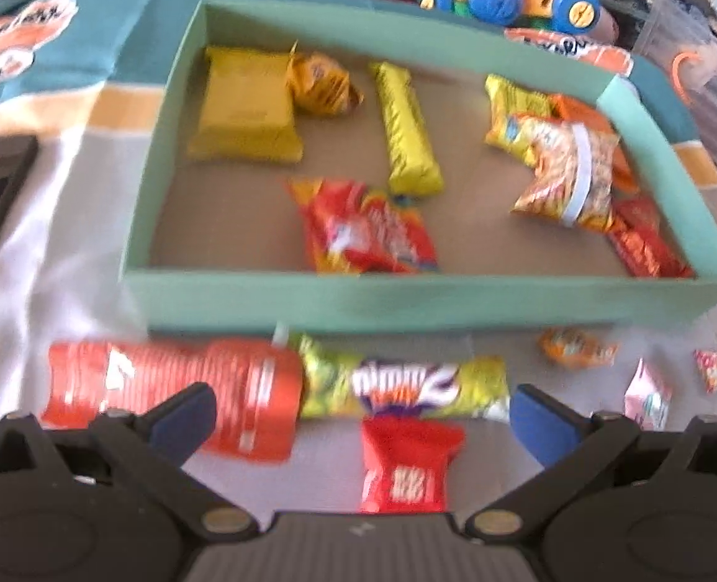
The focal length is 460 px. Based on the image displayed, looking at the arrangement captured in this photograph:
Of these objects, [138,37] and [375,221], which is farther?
[138,37]

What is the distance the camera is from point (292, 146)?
0.880 ft

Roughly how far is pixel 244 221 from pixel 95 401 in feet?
0.413

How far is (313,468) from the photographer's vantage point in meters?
0.197

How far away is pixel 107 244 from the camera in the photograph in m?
0.225

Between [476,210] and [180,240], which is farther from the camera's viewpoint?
[476,210]

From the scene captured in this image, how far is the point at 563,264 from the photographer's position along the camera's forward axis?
0.285 metres

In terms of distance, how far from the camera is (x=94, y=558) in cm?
4.6

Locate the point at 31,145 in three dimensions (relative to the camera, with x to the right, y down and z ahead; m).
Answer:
(-0.217, -0.094, 0.239)

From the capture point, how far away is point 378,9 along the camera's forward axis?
1.352 ft

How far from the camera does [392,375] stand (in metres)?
0.203

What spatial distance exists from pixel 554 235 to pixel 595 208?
0.120ft

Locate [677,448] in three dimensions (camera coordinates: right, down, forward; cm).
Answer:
(6.4, 3.2, 7.2)

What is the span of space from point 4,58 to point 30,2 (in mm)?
125

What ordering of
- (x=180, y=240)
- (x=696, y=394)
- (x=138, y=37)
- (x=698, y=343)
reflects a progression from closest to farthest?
(x=180, y=240), (x=696, y=394), (x=698, y=343), (x=138, y=37)

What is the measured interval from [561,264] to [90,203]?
0.974 feet

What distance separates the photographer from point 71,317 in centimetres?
20.1

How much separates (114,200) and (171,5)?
0.250m

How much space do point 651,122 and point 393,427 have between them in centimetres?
34.3

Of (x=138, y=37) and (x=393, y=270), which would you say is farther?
(x=138, y=37)

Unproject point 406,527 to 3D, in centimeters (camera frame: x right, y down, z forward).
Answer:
(0.7, 3.4, 6.0)

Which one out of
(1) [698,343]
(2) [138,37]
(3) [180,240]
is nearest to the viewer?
(3) [180,240]

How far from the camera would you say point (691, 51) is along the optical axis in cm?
67.0
